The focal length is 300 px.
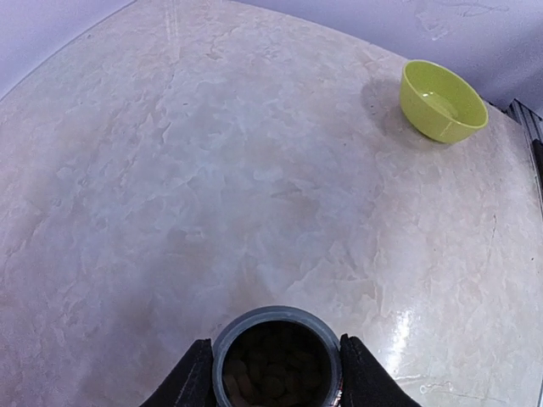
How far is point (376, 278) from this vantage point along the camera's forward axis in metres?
0.21

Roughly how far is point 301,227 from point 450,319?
0.14 m

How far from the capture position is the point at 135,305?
18.2 centimetres

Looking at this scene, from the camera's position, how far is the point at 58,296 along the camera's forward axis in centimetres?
17.4

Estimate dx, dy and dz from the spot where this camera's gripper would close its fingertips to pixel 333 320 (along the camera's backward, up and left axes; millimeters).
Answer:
(-100, -29, -41)

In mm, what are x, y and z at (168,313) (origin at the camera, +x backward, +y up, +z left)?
(-183, -73, 69)

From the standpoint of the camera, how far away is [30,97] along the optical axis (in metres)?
0.27

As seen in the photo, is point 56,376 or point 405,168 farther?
point 405,168

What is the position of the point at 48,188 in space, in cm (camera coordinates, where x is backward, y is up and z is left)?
(-21.6, 1.4, 19.9)

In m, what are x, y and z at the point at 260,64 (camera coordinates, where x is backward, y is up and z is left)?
(-0.331, 0.166, 0.015)

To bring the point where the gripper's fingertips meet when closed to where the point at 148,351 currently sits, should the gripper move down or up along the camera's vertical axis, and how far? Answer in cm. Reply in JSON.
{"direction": "down", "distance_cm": 4.6}

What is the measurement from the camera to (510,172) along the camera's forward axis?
0.988 feet

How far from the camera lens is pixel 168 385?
6.4 cm

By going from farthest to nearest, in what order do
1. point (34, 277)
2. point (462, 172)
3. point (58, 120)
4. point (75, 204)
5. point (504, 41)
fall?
point (504, 41) > point (462, 172) > point (58, 120) > point (75, 204) > point (34, 277)

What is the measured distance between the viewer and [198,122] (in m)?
0.27

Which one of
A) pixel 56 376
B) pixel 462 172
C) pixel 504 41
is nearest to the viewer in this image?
pixel 56 376

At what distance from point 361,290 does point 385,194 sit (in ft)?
0.30

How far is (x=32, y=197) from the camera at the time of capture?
0.687 feet

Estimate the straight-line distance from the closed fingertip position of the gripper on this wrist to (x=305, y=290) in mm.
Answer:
112

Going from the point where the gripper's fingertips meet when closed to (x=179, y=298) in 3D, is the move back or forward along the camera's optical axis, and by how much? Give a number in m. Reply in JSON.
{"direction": "forward", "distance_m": 0.096}

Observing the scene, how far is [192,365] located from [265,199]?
6.70 inches

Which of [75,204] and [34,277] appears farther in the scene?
[75,204]

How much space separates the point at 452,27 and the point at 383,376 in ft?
1.77

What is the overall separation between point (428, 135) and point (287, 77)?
171 mm

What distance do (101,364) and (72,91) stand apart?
292mm

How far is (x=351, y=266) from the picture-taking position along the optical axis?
8.52 inches

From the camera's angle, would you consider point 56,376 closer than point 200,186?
Yes
